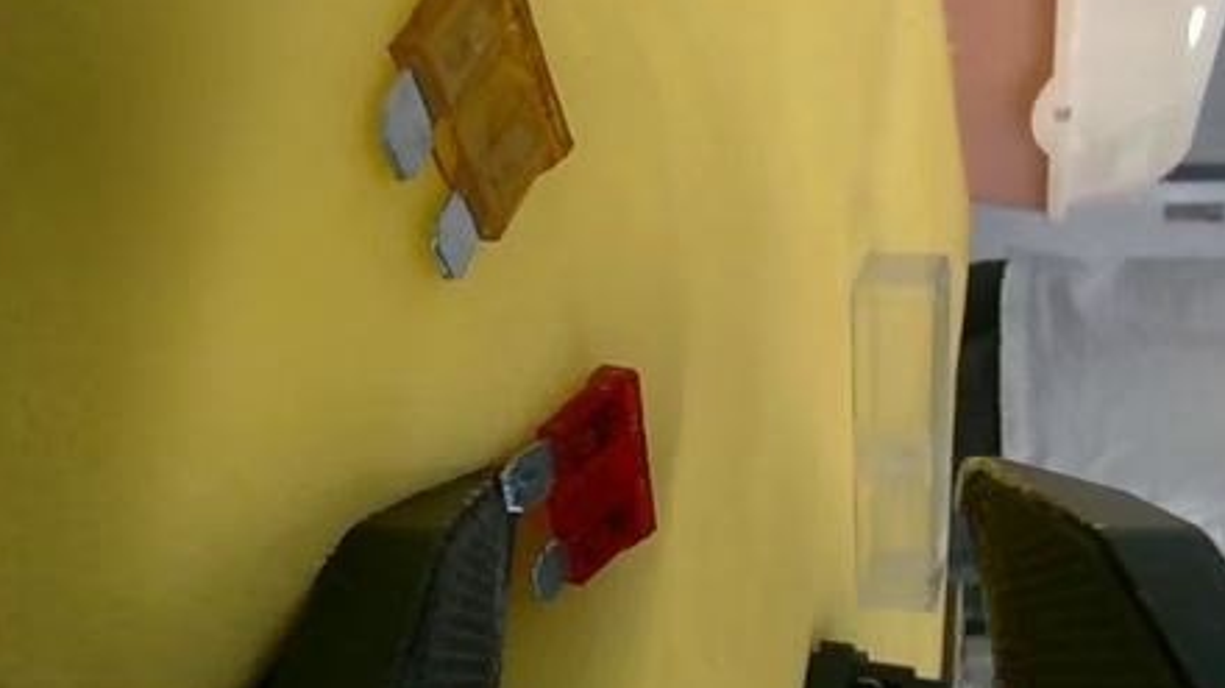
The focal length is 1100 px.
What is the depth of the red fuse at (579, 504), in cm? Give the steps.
Physical size ≈ 1.7 cm
Edges: (567, 403), (588, 580)
Size in the image = sqrt((588 - 567)^2 + (580 - 403)^2) = 178 px
Depth = focal length * physical size / size in the image = 1100 * 1.7 / 178 = 10.5 cm
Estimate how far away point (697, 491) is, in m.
0.147
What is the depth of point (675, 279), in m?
0.137
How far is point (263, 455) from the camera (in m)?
0.069
